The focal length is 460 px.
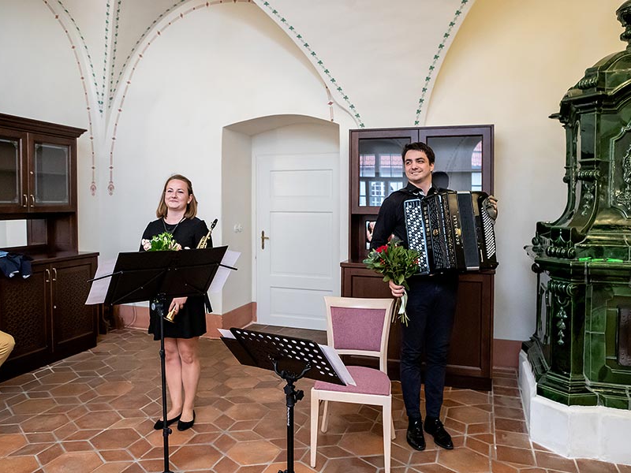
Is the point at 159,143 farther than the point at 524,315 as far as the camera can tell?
Yes

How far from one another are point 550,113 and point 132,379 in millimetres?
4086

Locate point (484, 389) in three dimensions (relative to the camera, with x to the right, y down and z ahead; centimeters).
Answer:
(131, 118, 353)

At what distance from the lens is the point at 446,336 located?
107 inches

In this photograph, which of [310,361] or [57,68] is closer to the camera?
[310,361]

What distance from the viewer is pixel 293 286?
5.33 meters

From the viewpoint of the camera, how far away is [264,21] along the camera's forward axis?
181 inches

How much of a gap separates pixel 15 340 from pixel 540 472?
3971 millimetres

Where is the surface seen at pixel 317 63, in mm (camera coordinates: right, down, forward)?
(18, -1512, 4008)

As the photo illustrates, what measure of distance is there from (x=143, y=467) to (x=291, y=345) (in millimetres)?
1386

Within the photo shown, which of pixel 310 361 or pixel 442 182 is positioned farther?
pixel 442 182

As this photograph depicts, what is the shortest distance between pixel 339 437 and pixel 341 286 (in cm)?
127

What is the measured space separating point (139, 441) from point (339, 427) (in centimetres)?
123

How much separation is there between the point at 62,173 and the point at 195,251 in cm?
301

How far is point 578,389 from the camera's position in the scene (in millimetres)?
2629

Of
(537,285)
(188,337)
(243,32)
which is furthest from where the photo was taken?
(243,32)

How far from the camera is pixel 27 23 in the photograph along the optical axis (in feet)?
14.9

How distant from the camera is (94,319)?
458cm

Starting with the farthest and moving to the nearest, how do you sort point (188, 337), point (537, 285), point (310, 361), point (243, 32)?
point (243, 32), point (537, 285), point (188, 337), point (310, 361)

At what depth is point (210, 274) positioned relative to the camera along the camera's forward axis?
2446 mm

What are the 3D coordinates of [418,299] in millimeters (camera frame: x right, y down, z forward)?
(603, 371, 2677)

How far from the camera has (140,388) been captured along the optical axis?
11.8ft

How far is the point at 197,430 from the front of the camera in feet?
9.60
